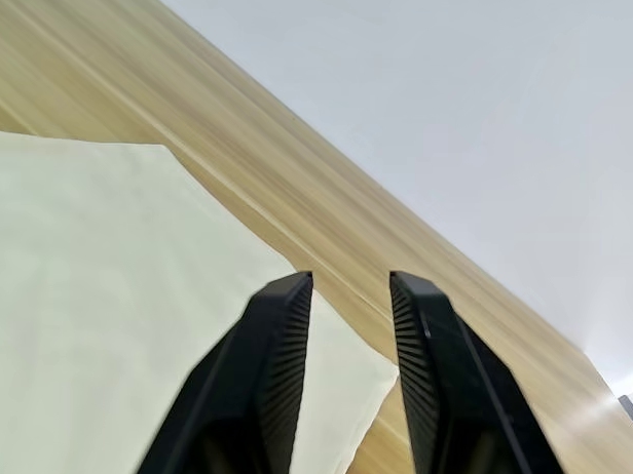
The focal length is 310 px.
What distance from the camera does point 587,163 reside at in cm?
47.2

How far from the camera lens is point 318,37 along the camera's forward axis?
1.642 ft

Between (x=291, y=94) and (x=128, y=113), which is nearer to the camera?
(x=128, y=113)

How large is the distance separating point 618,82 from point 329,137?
0.421 meters

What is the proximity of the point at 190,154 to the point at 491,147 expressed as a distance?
444mm

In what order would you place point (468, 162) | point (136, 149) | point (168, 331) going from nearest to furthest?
point (168, 331) < point (136, 149) < point (468, 162)

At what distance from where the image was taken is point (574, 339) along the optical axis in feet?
1.891

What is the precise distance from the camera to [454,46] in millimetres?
460

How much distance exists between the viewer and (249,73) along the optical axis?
1.830 ft

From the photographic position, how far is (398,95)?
0.505 metres

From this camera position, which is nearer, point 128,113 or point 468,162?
point 128,113

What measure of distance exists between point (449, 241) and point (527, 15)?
0.340 m

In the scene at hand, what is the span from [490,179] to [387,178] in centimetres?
16.5

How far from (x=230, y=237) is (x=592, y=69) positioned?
1.758 feet

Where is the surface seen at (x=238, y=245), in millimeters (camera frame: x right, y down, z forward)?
(-63, 7, 257)

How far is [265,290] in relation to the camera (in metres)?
0.076

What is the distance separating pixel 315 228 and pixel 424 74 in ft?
1.043

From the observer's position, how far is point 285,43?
518 mm

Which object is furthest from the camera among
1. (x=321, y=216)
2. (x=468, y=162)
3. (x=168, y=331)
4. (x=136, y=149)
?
(x=468, y=162)

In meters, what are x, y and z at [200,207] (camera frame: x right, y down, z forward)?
(-0.096, -0.024, 0.263)

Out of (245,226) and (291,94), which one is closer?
(245,226)

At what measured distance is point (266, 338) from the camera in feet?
0.204

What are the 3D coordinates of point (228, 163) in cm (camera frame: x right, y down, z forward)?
(-9.2, -7.7, 33.5)
